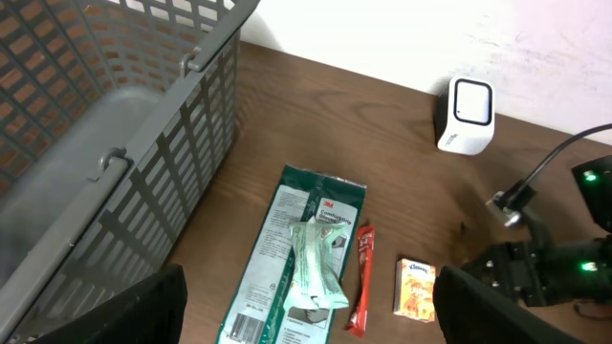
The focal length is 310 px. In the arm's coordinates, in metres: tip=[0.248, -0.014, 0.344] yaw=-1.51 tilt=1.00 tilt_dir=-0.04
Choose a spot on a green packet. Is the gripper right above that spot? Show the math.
Green packet: at (321, 196)
Going straight down, the gripper lands at: (263, 339)
Offset right in the picture ≈ 0.076 m
Offset up in the picture ≈ 0.203 m
Picture right, in the arm's axes = (cos(yaw), sin(yaw)) = (cos(-1.51), sin(-1.51)) = (0.061, -0.998)
Picture up, in the arm's axes = (-sin(yaw), cos(yaw)) = (0.998, 0.061)
Move = offset right × picture right + offset up × picture up = 0.076 × (0.061, -0.998) + 0.203 × (0.998, 0.061) = (0.207, -0.063) m
Target = tip + move = (0.248, -0.014) + (0.207, -0.063) = (0.455, -0.077) m
Distance to move = √(0.207² + (-0.063)²) = 0.216 m
Lined up (within 0.02 m)? 0.216 ≥ 0.02, so no
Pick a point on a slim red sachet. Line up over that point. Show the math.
Slim red sachet: at (356, 326)
Going straight down, the gripper lands at: (263, 339)
Offset right in the picture ≈ 0.117 m
Offset up in the picture ≈ 0.015 m
Picture right, in the arm's axes = (cos(yaw), sin(yaw)) = (cos(-1.51), sin(-1.51)) = (0.061, -0.998)
Picture up, in the arm's axes = (-sin(yaw), cos(yaw)) = (0.998, 0.061)
Move = offset right × picture right + offset up × picture up = 0.117 × (0.061, -0.998) + 0.015 × (0.998, 0.061) = (0.022, -0.116) m
Target = tip + move = (0.248, -0.014) + (0.022, -0.116) = (0.270, -0.130) m
Distance to move = √(0.022² + (-0.116)²) = 0.118 m
Lined up before the move (within 0.02 m)? 0.118 ≥ 0.02, so no
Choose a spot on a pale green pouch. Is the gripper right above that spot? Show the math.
Pale green pouch: at (316, 290)
Going straight down, the gripper lands at: (263, 339)
Offset right in the picture ≈ 0.059 m
Offset up in the picture ≈ 0.052 m
Picture right, in the arm's axes = (cos(yaw), sin(yaw)) = (cos(-1.51), sin(-1.51)) = (0.061, -0.998)
Picture up, in the arm's axes = (-sin(yaw), cos(yaw)) = (0.998, 0.061)
Move = offset right × picture right + offset up × picture up = 0.059 × (0.061, -0.998) + 0.052 × (0.998, 0.061) = (0.055, -0.056) m
Target = tip + move = (0.248, -0.014) + (0.055, -0.056) = (0.303, -0.070) m
Distance to move = √(0.055² + (-0.056)²) = 0.078 m
Lined up (within 0.02 m)? 0.078 ≥ 0.02, so no
